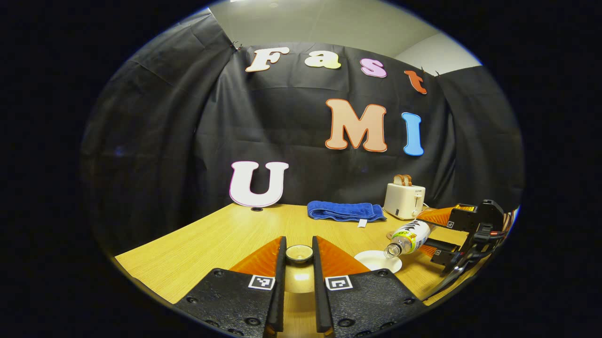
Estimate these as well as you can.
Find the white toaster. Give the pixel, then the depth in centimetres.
(x=404, y=201), 55 centimeters
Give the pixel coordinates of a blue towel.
(x=344, y=211)
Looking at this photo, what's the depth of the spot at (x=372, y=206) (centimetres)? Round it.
69 centimeters
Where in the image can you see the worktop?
(x=225, y=239)
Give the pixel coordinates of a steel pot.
no steel pot visible
